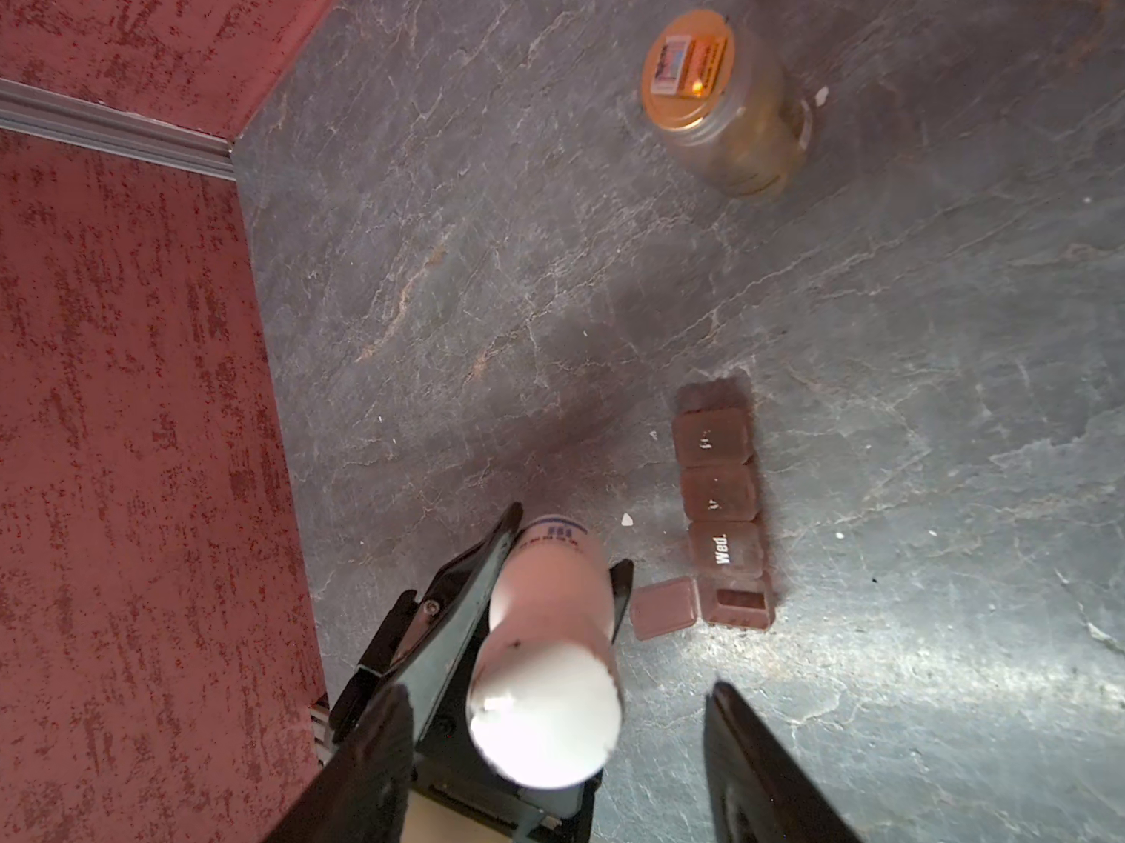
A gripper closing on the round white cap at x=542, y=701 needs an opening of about three centimetres.
